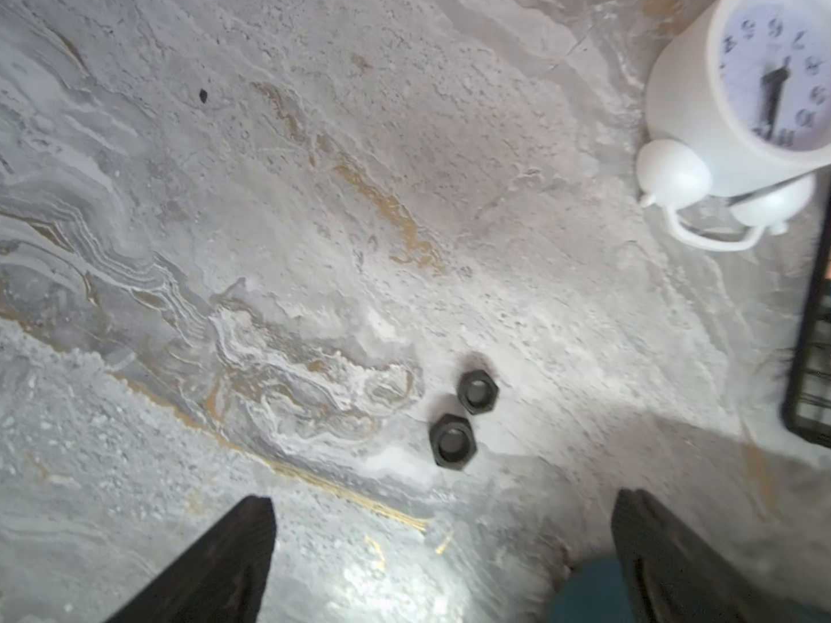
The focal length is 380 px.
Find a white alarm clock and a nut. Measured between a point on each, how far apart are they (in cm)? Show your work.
White alarm clock: at (765, 90), depth ≈ 17.5 cm
Nut: at (452, 433), depth ≈ 18.2 cm
Offset in the image plane ≈ 20.6 cm
Depth offset = 18.2 − 17.5 = 0.7 cm
Distance = √(offset in the image plane² + depth offset²) = √(20.6² + 0.7²) = 20.6 cm
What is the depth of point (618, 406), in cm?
19.4
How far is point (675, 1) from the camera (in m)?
0.203
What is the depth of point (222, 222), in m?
0.180
